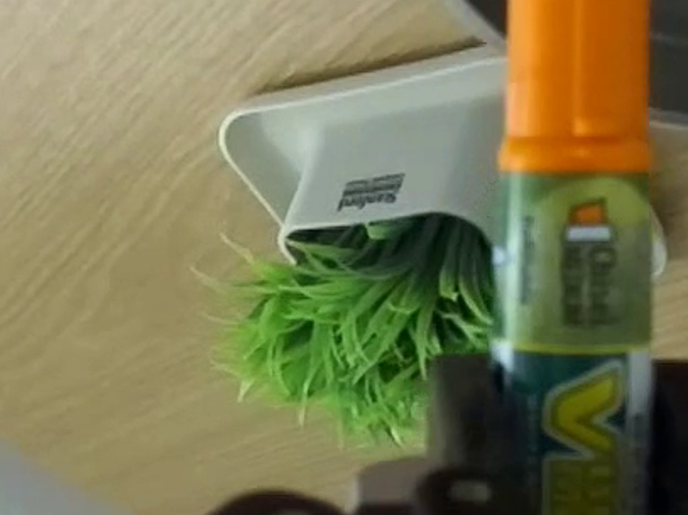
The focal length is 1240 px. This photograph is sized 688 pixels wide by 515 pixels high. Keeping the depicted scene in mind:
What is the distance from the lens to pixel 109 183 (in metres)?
0.522

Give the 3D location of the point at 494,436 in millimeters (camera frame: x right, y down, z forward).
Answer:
(17, 21, 141)

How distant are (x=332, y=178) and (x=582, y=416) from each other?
27.8 cm

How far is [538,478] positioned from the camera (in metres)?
0.150

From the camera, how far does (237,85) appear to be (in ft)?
1.457

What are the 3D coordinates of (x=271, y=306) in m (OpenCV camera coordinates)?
(-0.023, 0.016, 0.401)

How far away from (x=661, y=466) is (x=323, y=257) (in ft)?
0.806

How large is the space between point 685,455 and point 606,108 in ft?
0.140

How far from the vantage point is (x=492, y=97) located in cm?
40.0

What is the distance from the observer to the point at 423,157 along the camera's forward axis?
40.2 cm

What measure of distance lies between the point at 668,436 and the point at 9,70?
1.255 feet

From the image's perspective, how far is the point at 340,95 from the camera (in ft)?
1.354

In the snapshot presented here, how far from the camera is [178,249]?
0.545 m

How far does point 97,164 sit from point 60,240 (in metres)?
0.071

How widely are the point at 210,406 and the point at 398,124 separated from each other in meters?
0.283

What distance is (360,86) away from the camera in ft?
1.340

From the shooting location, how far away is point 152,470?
75.1 centimetres

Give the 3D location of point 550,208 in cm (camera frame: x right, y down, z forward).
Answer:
(2.5, -0.6, 15.1)
